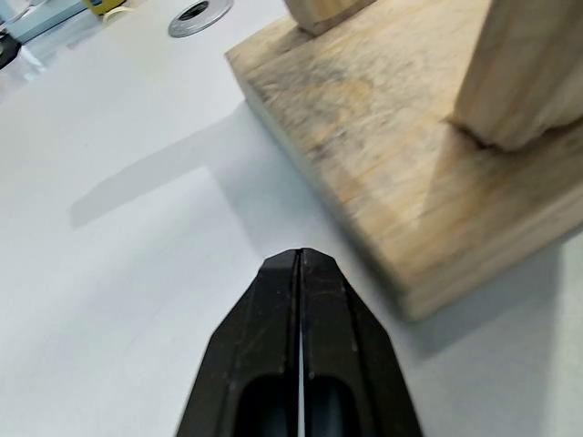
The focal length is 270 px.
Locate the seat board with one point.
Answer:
(383, 137)

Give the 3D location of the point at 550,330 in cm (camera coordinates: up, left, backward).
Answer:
(-2.6, -7.2, -7.8)

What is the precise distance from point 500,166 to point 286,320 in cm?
6.9

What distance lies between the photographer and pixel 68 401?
0.352 feet

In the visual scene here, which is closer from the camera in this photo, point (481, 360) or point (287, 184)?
point (481, 360)

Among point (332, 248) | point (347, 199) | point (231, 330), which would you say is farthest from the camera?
point (332, 248)

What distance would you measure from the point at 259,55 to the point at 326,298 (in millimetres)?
120

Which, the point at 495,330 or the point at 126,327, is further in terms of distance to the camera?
the point at 126,327

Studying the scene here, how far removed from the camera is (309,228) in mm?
115

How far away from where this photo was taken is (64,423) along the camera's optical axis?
103 millimetres

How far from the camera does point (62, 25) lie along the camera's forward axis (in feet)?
1.194

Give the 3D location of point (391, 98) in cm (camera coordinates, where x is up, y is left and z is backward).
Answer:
(5.0, -3.4, -9.9)

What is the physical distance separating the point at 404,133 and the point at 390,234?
37 millimetres

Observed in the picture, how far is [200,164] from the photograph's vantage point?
0.154 metres

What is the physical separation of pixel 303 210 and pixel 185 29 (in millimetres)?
243

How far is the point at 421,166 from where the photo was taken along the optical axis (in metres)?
0.080

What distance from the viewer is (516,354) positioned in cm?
7.8

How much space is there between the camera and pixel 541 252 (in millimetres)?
85
